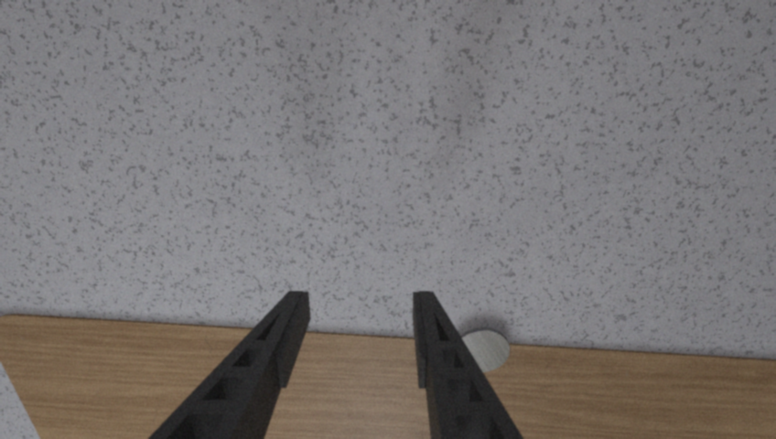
Input: Specify the displacement of the fingertips to the coin seen at column 487, row 347, resolved along the gripper's left-right, up-down and forward-back axes. Reply in plain English.
Output: The three-part move needed to put the fingertips on the coin seen at column 487, row 347 is 5.0 cm right, 3.5 cm down and 2.3 cm forward.
Input: Specify the displacement of the fingertips to point column 684, row 401, resolved along the gripper's left-right, up-down and forward-back axes. Reply in plain English.
Output: The three-part move needed to put the fingertips on point column 684, row 401 is 14.3 cm right, 6.7 cm down and 2.6 cm forward.
Input: Specify the displacement of the fingertips to point column 350, row 46, resolved along the gripper's left-right, up-down and forward-back axes. Reply in plain English.
Output: The three-part move needed to put the fingertips on point column 350, row 46 is 0.2 cm left, 7.9 cm up and 1.7 cm forward.
Input: Specify the displacement of the fingertips to point column 633, row 27, resolved along the gripper's left-right, up-down and forward-back axes. Reply in plain English.
Output: The three-part move needed to put the fingertips on point column 633, row 27 is 8.0 cm right, 8.4 cm up and 1.5 cm forward.
